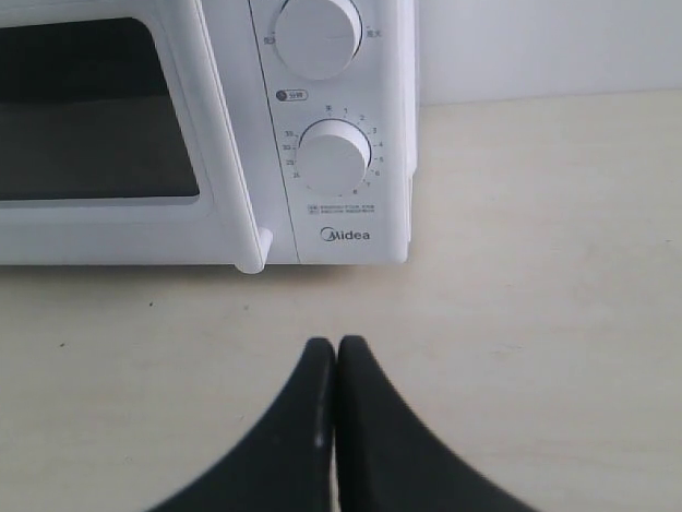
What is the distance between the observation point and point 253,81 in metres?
0.313

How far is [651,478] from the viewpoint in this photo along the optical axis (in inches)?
10.61

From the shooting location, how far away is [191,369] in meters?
0.361

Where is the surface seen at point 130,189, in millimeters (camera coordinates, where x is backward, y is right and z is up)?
(-396, -155, 49)

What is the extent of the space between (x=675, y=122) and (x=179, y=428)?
546 mm

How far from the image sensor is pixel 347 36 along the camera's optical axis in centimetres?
27.7

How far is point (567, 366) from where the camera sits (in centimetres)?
32.8

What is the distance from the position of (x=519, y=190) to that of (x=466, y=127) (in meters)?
0.144

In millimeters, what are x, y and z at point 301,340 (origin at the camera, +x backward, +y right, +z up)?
(-369, -27, -57)

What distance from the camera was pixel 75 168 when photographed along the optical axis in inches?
15.37

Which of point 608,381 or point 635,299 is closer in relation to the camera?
point 608,381

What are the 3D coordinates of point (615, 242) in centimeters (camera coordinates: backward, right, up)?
(-41.2, 20.9, 1.0)

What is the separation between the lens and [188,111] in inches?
12.04

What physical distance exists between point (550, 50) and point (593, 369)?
1.309 ft

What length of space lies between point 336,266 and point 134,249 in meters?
0.158

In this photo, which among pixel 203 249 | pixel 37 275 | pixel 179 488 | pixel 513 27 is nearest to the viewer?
pixel 179 488

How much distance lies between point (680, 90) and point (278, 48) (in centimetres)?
52.1

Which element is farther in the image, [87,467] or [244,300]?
[244,300]

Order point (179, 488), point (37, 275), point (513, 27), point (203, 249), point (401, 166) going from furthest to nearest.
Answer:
point (513, 27)
point (37, 275)
point (203, 249)
point (401, 166)
point (179, 488)

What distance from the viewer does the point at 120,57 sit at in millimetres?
324

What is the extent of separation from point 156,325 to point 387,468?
35.9cm

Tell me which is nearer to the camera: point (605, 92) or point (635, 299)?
point (635, 299)

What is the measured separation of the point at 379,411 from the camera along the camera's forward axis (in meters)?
0.085
